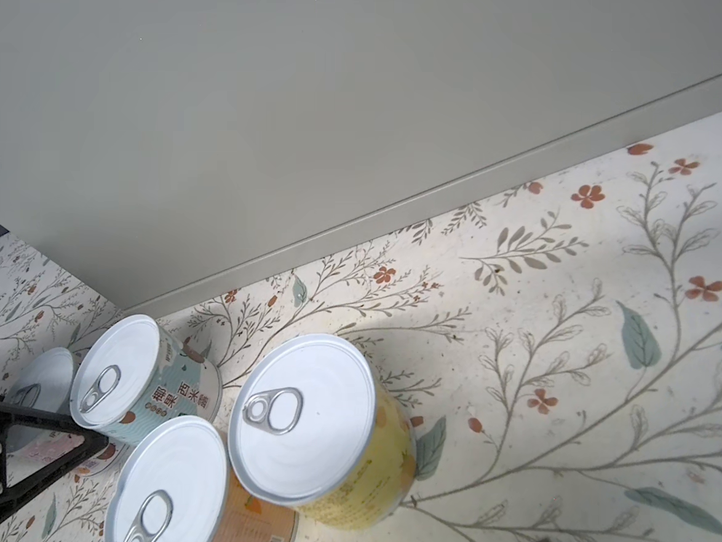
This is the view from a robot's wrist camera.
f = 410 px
Along the camera's viewing axis, the yellow can located at (320, 438) is 17.6 centimetres out.
The physical width of the yellow can located at (320, 438) comes out to 9.2 centimetres.
